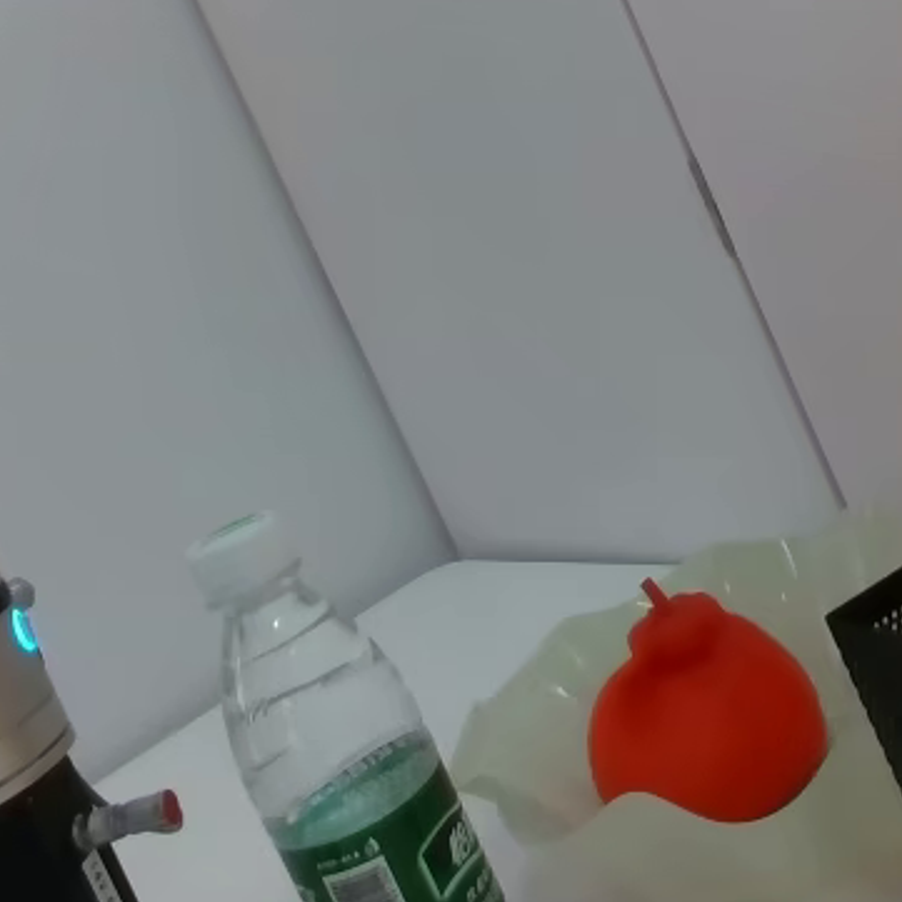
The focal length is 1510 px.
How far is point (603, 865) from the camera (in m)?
0.47
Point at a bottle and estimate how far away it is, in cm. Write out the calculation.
Location: (348, 778)
Edge pixels: (242, 784), (415, 704)
Apparent span = √((415 - 242)² + (784 - 704)²) = 191 px
Actual span ≈ 6.0 cm
Distance from the camera = focal length · actual span / apparent span = 1510 · 6.0 / 191 = 47.4 cm
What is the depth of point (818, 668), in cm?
59.2
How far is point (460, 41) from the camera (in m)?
0.78
